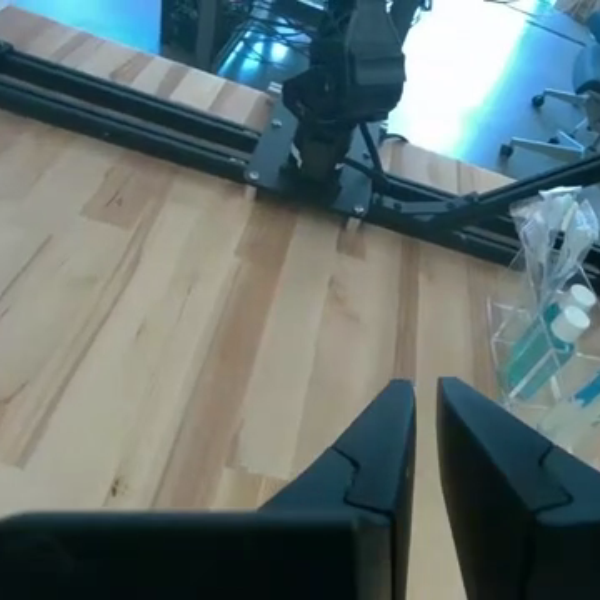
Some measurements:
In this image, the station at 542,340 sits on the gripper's right.
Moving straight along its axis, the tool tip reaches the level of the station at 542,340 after 30.7 cm.
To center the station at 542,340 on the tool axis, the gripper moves 12.1 cm to the right and 12.2 cm down.
